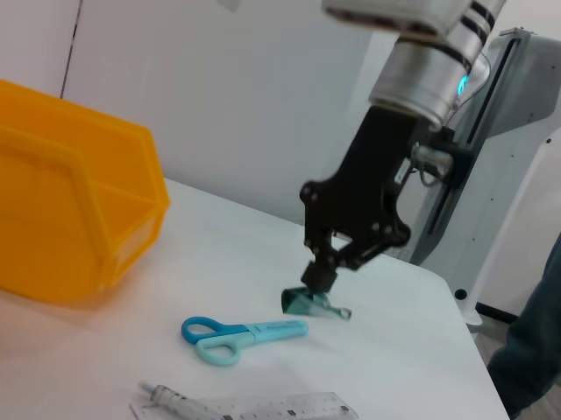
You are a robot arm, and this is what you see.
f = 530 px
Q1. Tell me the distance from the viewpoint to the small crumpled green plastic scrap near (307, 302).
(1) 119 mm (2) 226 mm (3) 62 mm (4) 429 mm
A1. (4)

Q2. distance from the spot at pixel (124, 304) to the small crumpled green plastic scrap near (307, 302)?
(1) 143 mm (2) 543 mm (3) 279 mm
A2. (1)

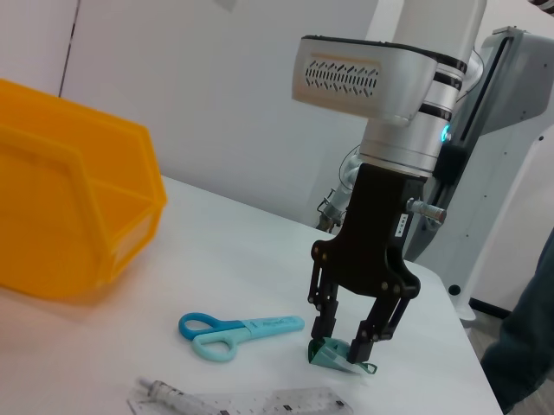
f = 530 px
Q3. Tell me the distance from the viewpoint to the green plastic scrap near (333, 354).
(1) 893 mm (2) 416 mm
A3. (2)

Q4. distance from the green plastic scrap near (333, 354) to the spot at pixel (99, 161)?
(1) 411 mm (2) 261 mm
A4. (2)

